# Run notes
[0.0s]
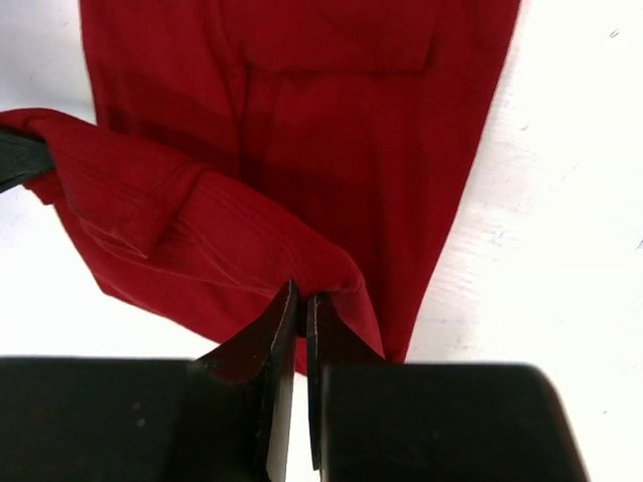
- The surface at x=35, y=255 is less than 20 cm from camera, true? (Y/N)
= N
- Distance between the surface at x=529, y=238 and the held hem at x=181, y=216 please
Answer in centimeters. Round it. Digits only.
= 18
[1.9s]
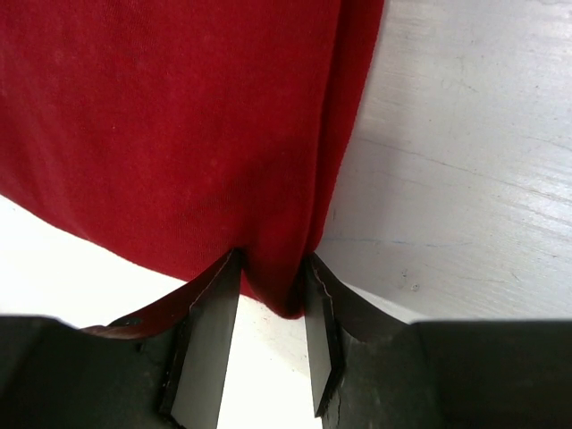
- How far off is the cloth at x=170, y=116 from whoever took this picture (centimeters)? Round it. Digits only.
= 13
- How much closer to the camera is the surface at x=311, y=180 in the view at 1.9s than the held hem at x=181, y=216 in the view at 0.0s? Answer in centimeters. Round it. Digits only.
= 6
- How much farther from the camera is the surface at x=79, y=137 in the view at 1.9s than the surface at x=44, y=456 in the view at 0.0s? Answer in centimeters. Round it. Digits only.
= 13
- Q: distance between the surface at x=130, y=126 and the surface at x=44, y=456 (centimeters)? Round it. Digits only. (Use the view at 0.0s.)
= 26
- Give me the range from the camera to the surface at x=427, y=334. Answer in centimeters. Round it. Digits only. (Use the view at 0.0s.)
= 26
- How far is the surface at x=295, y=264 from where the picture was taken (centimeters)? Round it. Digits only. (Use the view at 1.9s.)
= 14
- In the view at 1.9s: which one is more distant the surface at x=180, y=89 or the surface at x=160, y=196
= surface at x=160, y=196
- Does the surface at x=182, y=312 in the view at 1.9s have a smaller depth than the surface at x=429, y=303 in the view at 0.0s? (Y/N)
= Y
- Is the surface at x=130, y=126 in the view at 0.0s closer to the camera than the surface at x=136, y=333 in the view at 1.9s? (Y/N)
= N
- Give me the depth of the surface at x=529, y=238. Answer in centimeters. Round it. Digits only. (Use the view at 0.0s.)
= 22
